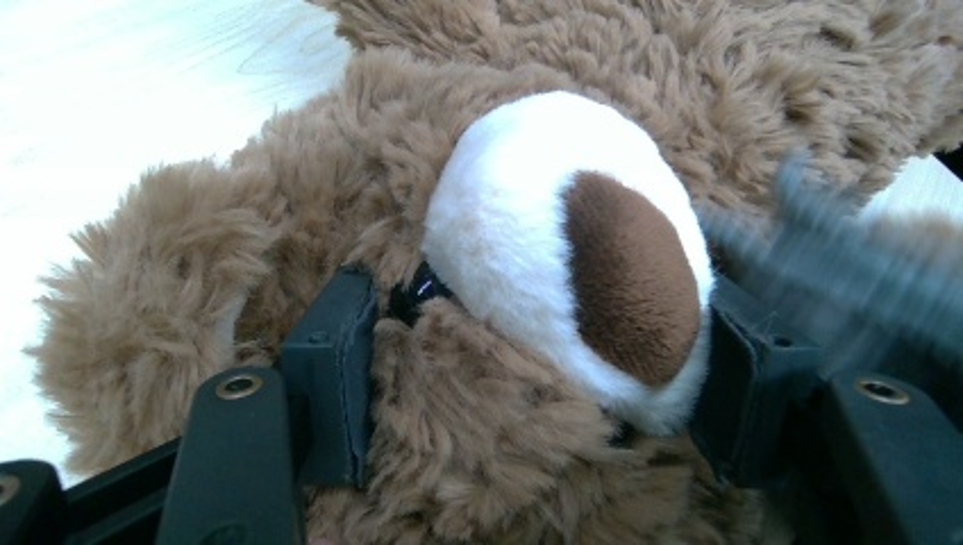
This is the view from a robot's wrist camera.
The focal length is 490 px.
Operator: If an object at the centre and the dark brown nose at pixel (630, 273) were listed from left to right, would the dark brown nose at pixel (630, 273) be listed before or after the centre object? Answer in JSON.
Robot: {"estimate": "after"}
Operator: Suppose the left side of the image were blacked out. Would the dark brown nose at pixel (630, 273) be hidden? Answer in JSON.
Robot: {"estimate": "no"}
